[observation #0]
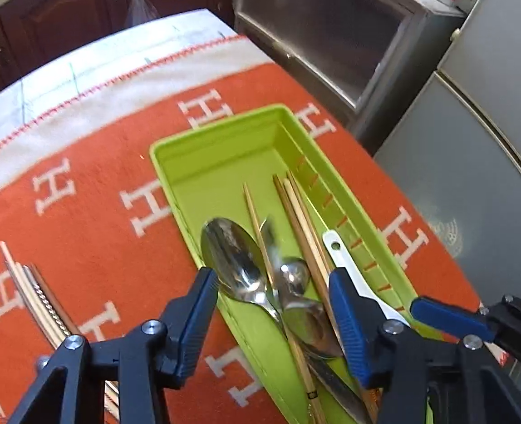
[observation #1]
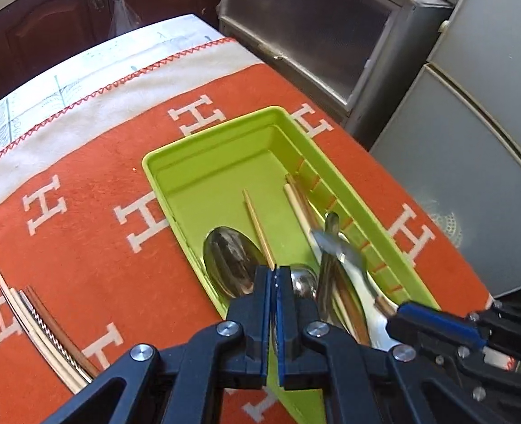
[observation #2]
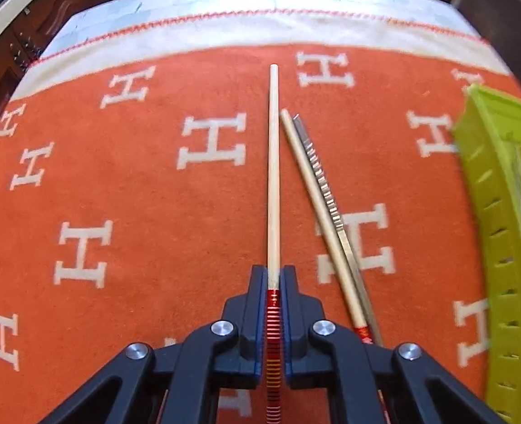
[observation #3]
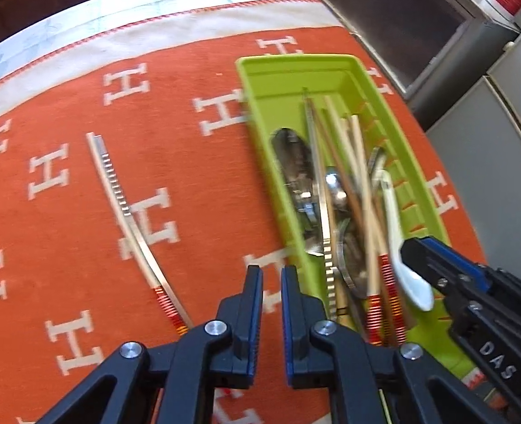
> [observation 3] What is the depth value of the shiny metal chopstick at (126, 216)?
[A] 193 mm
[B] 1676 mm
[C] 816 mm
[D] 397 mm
A
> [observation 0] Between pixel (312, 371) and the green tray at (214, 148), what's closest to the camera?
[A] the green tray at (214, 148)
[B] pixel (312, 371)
B
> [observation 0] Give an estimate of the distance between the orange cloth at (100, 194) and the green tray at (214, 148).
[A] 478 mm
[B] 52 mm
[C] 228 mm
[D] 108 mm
D
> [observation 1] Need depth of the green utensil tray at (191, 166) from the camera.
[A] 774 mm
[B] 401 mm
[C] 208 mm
C
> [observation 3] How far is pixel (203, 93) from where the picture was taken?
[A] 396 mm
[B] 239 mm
B
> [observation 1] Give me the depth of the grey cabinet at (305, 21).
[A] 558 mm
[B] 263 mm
A
